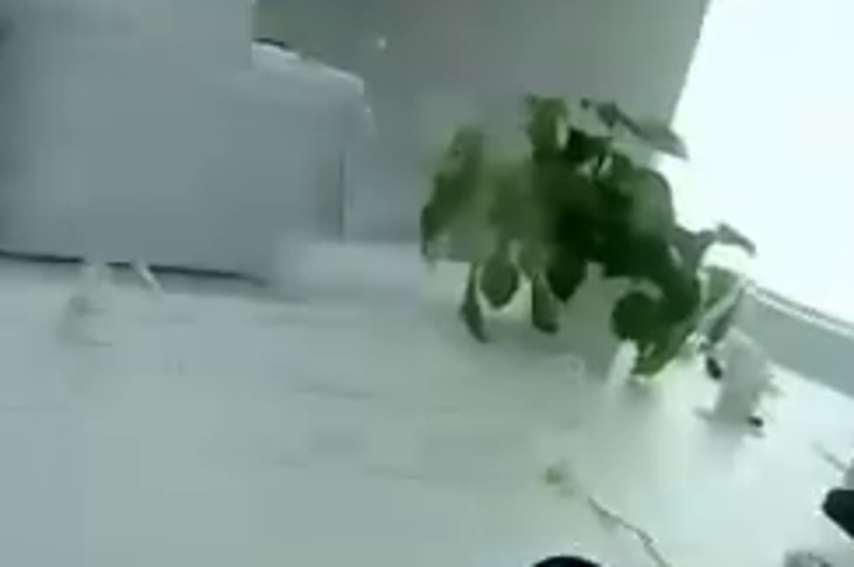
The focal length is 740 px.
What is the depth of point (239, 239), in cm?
73.2
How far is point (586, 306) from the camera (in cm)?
90.9
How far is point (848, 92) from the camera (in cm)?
227.0
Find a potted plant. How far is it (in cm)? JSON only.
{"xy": [558, 215], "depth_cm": 83.3}
